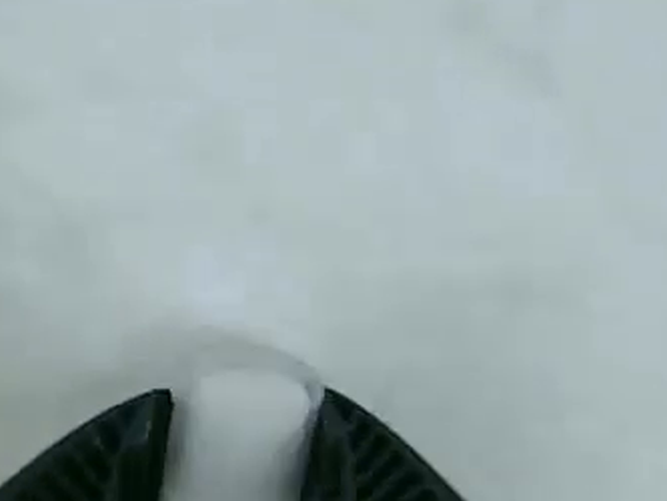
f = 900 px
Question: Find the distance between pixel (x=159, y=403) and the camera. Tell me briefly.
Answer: 13.1 cm.

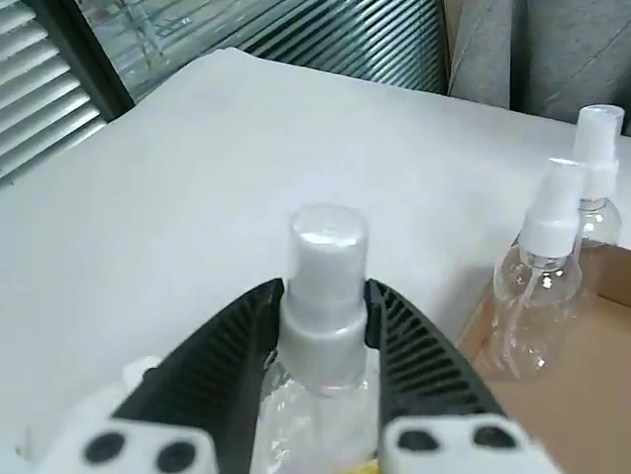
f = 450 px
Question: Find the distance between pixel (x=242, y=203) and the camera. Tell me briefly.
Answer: 47.8 cm.

